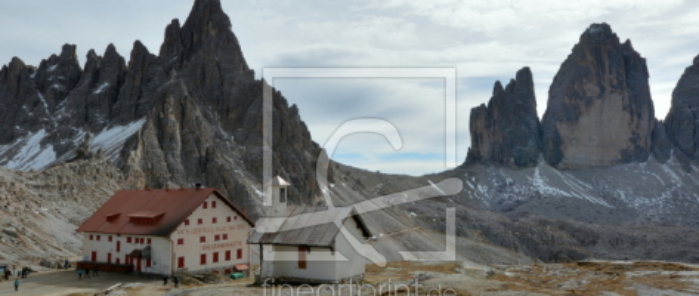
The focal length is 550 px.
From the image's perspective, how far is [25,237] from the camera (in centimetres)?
7670

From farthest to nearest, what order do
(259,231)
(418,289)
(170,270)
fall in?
(170,270), (259,231), (418,289)

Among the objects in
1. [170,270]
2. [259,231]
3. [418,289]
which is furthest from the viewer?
[170,270]

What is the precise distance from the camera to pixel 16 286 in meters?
49.2

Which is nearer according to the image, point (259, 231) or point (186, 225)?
point (259, 231)

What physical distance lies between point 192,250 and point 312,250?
20850 mm

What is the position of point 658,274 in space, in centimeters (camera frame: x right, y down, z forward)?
(3176, 1308, 5575)

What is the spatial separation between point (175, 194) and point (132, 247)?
750cm

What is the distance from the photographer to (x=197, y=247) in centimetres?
6006

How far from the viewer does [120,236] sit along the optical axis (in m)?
61.7

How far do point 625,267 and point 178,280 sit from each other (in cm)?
5149

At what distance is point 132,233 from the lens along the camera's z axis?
198ft

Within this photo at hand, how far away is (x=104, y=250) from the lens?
63.7m

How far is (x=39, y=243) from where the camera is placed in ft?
253

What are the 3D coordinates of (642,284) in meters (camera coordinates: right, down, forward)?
(25.08, 11.79, 46.44)

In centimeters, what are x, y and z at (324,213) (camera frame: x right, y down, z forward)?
(-211, 558, 4607)

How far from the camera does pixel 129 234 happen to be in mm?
60666

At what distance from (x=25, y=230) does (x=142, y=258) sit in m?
31.1

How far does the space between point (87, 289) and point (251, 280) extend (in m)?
15.0

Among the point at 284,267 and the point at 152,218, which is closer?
the point at 284,267

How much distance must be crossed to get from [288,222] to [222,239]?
20184mm

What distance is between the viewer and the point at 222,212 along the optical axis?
6363 cm

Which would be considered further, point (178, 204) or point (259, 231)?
point (178, 204)
